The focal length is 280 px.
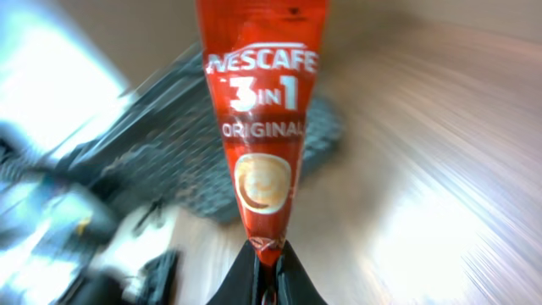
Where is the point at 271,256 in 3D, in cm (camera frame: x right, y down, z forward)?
(0.1, 2.9, 7.5)

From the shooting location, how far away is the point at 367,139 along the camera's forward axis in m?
0.480

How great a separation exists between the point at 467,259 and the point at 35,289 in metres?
0.540

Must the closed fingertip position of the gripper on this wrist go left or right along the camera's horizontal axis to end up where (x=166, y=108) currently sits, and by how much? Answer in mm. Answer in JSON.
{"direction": "left", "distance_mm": 145}

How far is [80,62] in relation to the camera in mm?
746

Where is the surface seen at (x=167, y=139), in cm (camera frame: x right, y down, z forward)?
(-15.7, -1.9, 42.4)

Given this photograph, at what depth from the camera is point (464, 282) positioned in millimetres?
267

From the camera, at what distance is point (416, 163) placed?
15.37 inches

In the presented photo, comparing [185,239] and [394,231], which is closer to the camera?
[394,231]

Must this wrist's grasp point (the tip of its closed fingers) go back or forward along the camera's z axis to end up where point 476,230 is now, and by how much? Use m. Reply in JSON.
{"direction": "forward", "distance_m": 0.196}

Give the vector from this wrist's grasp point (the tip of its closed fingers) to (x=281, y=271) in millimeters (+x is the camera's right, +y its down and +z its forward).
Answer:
(3, -5, -26)

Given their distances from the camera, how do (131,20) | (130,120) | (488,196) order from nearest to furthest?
(488,196) → (130,120) → (131,20)

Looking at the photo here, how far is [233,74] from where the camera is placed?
65mm

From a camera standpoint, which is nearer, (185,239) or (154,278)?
(154,278)

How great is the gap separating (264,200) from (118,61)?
843 millimetres

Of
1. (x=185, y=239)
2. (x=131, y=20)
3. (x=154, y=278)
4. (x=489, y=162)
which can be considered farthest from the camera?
(x=131, y=20)

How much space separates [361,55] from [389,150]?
0.360 meters

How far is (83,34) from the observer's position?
0.706 meters

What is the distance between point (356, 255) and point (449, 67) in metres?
0.372

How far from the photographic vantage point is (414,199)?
35.6 centimetres

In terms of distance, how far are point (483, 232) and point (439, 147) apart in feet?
0.440

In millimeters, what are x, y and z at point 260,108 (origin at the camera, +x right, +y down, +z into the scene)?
(-2, -10, 66)

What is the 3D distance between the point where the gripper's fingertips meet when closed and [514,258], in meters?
0.291

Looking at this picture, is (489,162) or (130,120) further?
(130,120)

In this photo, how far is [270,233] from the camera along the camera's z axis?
74mm

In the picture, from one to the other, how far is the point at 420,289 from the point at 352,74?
503mm

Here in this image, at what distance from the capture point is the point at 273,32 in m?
0.063
